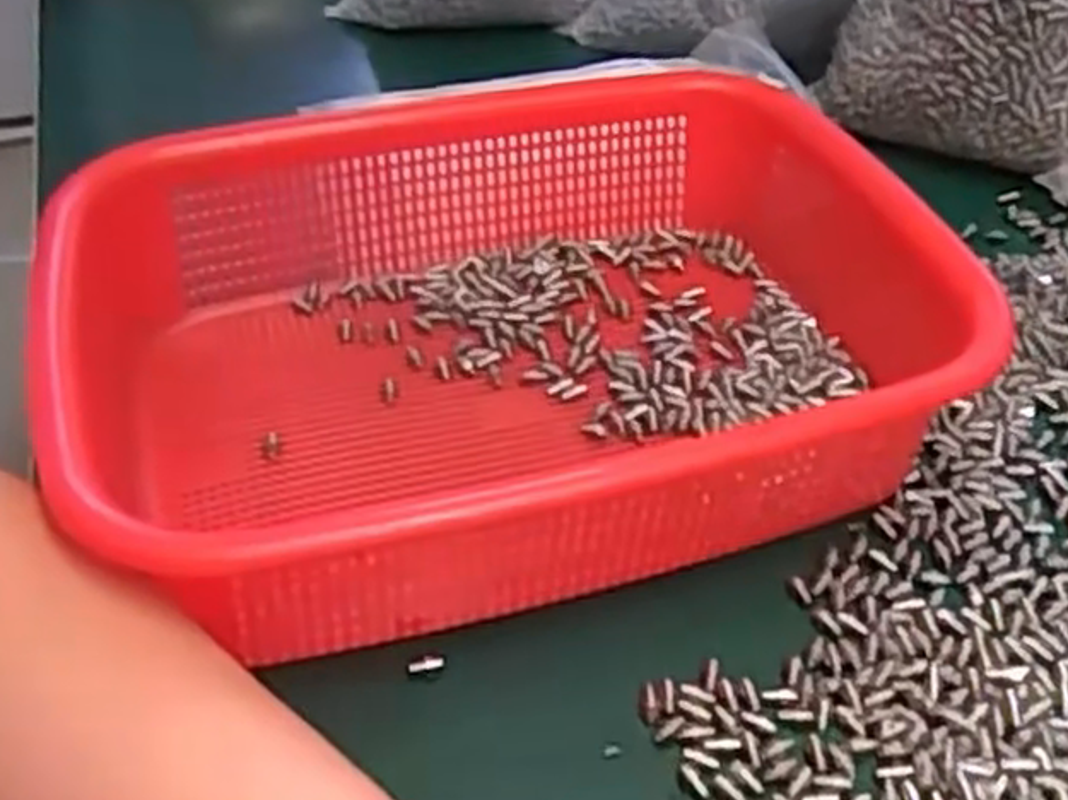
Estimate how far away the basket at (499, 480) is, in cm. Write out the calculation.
Edges: (32, 468), (1003, 289)
Actual size: about 33.9 cm
Apparent size = sqrt((1003 - 32)^2 + (468 - 289)^2) = 987 px
Focal length: about 1200 px
Depth = focal length * actual size / apparent size = 1200 * 33.9 / 987 = 41.2 cm
